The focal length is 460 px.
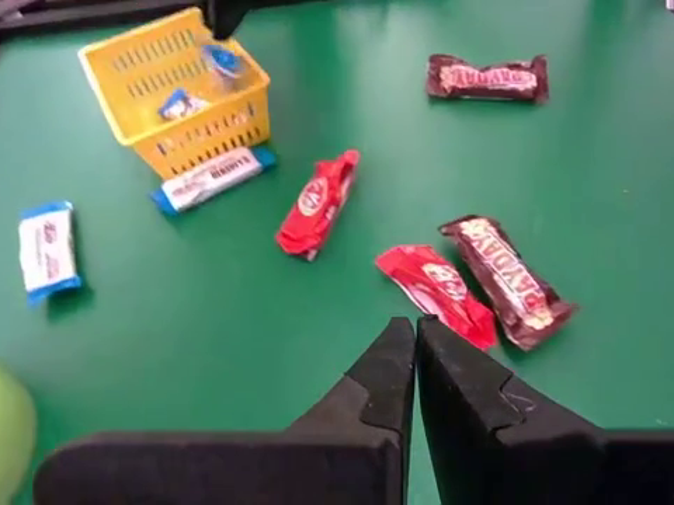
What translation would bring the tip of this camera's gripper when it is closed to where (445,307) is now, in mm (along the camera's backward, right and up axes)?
(-140, 42, -10)

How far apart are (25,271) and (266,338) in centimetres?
17.3

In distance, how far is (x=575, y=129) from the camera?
340 millimetres

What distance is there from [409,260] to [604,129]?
20.1 cm

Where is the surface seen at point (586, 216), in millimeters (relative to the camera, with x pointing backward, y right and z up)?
(-290, 167, 24)

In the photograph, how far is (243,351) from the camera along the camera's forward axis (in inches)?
10.72

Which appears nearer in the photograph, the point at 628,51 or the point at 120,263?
the point at 120,263

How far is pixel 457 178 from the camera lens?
0.328 m

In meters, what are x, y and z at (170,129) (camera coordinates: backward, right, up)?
(-0.327, -0.115, 0.086)

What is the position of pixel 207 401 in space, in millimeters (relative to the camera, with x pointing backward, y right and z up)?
(-257, -71, -83)

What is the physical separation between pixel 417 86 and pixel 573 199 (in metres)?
0.175

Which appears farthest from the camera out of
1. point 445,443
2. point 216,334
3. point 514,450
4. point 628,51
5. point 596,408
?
point 628,51

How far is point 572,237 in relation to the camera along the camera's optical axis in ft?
0.927

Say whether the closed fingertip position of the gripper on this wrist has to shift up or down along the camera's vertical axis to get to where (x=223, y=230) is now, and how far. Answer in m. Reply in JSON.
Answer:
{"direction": "up", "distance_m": 0.036}

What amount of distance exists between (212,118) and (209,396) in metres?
0.196

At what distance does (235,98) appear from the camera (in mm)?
337

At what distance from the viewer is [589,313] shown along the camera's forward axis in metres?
0.251

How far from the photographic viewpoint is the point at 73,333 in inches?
11.77

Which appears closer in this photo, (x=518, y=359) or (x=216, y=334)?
(x=518, y=359)

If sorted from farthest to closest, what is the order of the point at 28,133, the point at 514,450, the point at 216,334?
1. the point at 28,133
2. the point at 216,334
3. the point at 514,450

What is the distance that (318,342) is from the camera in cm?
26.8

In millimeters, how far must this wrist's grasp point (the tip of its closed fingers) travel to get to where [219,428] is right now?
177

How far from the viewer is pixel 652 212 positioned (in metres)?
0.285

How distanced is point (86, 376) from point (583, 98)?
1.353 feet

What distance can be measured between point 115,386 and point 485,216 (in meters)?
0.242

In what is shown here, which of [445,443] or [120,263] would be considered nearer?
[445,443]

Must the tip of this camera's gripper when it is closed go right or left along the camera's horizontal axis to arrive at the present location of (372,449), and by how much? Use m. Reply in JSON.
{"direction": "left", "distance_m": 0.016}
